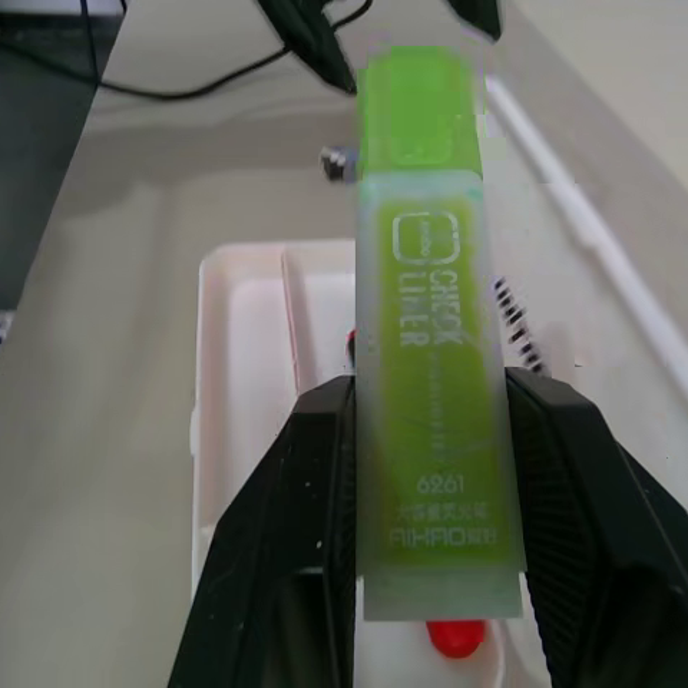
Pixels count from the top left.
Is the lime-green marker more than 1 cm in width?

yes

